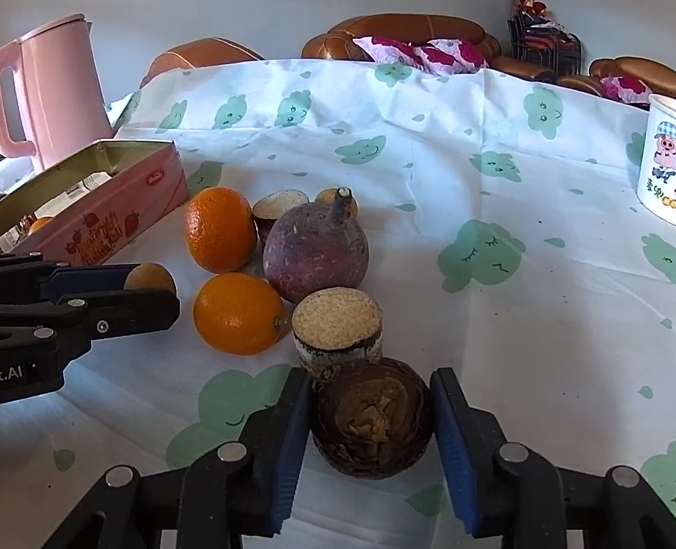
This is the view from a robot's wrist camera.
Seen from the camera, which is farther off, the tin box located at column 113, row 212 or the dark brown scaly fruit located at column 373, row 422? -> The tin box is the more distant one.
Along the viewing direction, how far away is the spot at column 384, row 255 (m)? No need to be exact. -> Somewhere near 0.21 m.
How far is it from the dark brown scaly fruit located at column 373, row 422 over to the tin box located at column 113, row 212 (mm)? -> 228 mm
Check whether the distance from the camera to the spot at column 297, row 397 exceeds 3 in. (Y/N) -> Y.
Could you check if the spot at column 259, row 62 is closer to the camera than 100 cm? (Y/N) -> Y.
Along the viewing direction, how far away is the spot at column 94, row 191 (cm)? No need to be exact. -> The spot at column 94, row 191 sits about 21 cm away.
